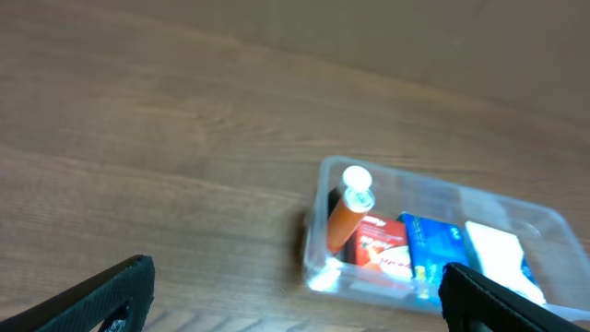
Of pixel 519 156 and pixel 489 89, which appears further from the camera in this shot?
pixel 489 89

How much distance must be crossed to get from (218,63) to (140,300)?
536mm

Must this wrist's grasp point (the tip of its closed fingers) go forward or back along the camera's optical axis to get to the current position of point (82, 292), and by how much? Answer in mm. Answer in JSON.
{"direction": "back", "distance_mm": 28}

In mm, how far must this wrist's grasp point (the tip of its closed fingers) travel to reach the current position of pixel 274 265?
267

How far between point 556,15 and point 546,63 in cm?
11.4

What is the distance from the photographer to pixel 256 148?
0.45 m

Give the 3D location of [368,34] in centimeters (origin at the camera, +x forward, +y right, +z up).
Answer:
(61.3, 14.8, 27.3)

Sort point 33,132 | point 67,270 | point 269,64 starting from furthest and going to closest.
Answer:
point 269,64 → point 33,132 → point 67,270

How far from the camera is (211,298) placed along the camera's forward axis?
0.31 meters

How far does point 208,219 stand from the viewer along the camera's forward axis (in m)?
0.36

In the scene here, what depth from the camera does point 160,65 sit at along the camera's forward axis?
0.52m

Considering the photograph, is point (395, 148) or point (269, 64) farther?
point (269, 64)

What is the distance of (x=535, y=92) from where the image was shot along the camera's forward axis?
71.5 cm

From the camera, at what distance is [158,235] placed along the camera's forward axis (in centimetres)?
33.6

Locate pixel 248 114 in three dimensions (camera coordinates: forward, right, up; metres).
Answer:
(0.493, -0.079, 0.086)

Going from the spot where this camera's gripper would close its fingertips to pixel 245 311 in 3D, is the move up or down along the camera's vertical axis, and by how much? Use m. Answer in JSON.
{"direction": "down", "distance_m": 0.116}

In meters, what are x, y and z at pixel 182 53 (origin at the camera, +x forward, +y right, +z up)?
(0.550, -0.211, 0.209)

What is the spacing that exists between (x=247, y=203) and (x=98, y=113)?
25.0 centimetres

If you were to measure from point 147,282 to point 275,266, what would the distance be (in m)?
0.27

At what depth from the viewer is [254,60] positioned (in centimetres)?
59.5

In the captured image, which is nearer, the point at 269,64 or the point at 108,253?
the point at 108,253

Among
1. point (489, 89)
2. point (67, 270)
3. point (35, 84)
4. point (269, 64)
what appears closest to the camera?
point (67, 270)

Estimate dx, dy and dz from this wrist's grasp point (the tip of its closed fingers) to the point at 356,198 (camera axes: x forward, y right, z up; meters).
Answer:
(0.163, 0.053, 0.007)

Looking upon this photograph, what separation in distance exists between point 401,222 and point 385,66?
1.358 ft

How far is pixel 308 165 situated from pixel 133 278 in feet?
1.25

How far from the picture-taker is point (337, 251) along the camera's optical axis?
318 mm

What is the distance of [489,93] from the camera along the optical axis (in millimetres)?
720
